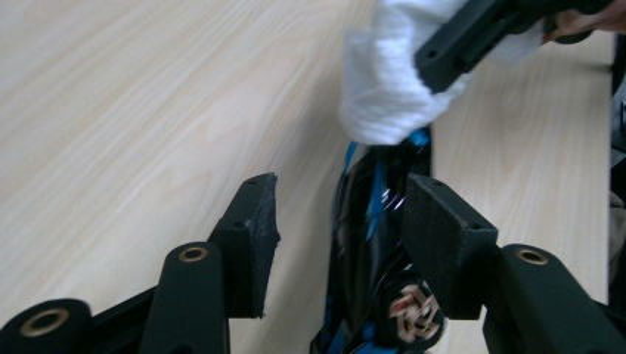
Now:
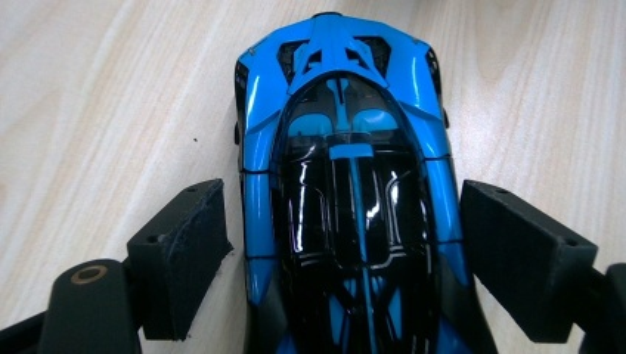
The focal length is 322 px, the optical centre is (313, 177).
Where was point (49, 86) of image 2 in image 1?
[242, 119]
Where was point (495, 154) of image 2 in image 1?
[510, 211]
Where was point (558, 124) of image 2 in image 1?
[546, 201]
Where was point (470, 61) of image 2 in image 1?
[496, 155]
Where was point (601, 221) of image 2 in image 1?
[570, 261]
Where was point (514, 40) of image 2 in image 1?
[521, 149]
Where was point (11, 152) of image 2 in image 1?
[215, 154]
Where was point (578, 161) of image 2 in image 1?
[557, 224]
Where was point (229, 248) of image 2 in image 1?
hidden
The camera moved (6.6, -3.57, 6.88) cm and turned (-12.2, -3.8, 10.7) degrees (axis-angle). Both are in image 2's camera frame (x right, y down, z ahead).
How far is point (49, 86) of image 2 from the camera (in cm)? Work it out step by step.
Match in image 1: (242, 119)
Lens distortion: small
Corrected for the turn = (242, 119) rotated by (12.2, 3.8, -10.7) degrees = (244, 59)
Shift in x = 244 − 49 = 195 px
Pixels from centre = 244 − 313 = -69 px
Depth = (focal length × move right − pixels from centre × move ahead) ÷ shift = (322 × 6.6 − (-69) × 6.88) ÷ 195 = (2125.2 − (-474.72)) ÷ 195 = 2599.92 ÷ 195 = 13.3 cm
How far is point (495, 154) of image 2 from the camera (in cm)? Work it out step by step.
Match in image 1: (510, 211)
Lens distortion: small
Corrected for the turn = (510, 211) rotated by (12.2, 3.8, -10.7) degrees = (540, 101)
Shift in y = 101 − 154 = -53 px
Pixels from centre = 101 − 177 = -76 px
Depth = (focal length × move down − pixels from centre × move ahead) ÷ shift = (322 × (-3.57) − (-76) × 6.88) ÷ (-53) = (-1149.54 − (-522.88)) ÷ (-53) = -626.66 ÷ (-53) = 11.8 cm
